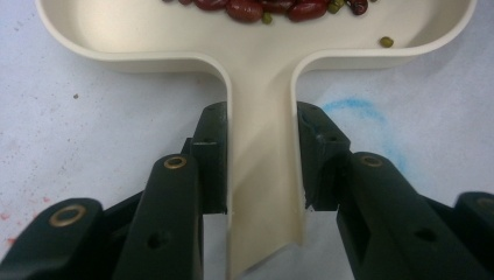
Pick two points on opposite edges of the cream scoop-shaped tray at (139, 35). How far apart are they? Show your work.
Physical size ~ 9.6 cm
Edges: (256, 23), (256, 261)
Size in pixels = 261 - 23 = 238 px
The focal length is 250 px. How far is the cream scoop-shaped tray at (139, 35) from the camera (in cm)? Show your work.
Depth = focal length * physical size / size in pixels = 250 * 9.6 / 238 = 10.1 cm
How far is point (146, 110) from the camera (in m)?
0.12
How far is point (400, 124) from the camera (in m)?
0.11
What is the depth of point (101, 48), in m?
0.11
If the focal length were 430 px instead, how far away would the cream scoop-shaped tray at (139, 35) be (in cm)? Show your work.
Depth = focal length * physical size / size in pixels = 430 * 9.6 / 238 = 17.3 cm
